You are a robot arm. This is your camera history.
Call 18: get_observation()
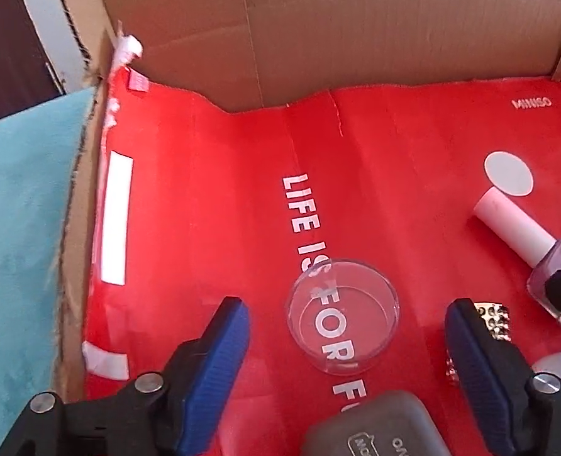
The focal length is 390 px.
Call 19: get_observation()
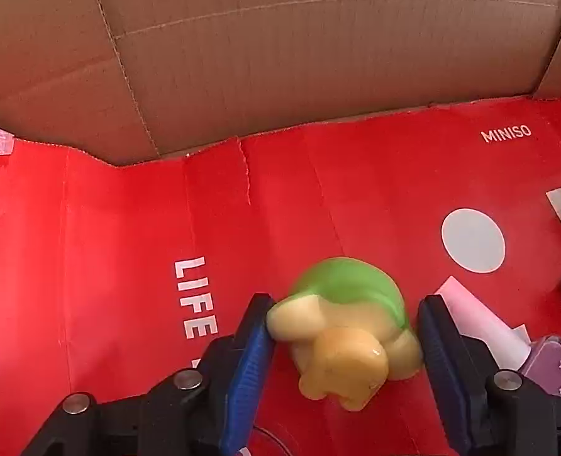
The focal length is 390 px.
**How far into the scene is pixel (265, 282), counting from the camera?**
about 0.143 m

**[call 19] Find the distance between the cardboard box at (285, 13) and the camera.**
about 0.127 m

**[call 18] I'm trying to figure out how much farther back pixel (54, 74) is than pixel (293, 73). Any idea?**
about 0.892 m

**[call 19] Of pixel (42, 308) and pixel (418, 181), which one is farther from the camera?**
pixel (418, 181)

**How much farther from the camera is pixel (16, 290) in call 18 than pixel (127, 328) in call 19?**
0.048 m

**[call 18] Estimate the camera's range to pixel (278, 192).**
about 0.193 m

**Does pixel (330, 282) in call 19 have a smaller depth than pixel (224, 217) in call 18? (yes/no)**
yes

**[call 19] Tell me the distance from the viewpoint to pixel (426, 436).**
about 0.113 m

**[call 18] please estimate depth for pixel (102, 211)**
about 0.140 m

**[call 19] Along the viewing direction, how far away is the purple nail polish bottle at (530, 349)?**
about 0.109 m

